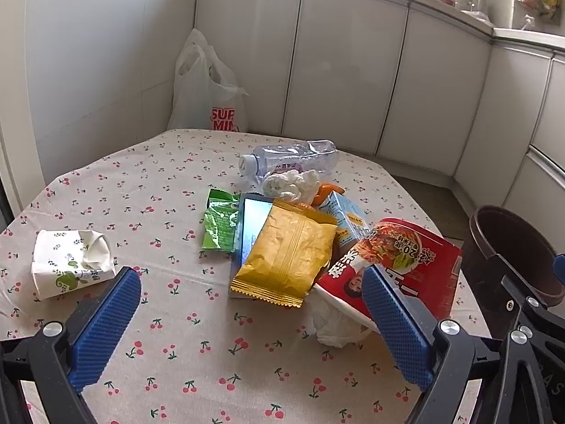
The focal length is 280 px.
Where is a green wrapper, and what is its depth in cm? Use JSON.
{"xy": [222, 208], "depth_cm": 34.6}
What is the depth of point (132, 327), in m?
0.211
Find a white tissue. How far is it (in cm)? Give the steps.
Location: (293, 187)
Endpoints: (262, 186), (319, 186)
Size in pixels = 319 - 262 = 57 px
Actual size ≈ 7.4 cm
Depth = focal length · actual size / size in pixels = 280 · 7.4 / 57 = 36.4 cm
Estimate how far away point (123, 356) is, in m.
0.186
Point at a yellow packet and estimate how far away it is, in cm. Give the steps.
Location: (293, 243)
Endpoints: (256, 239), (318, 272)
Size in pixels = √((318 - 256)² + (272 - 239)²) = 70 px
Actual size ≈ 6.3 cm
Depth = focal length · actual size / size in pixels = 280 · 6.3 / 70 = 25.2 cm
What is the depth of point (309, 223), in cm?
28.4
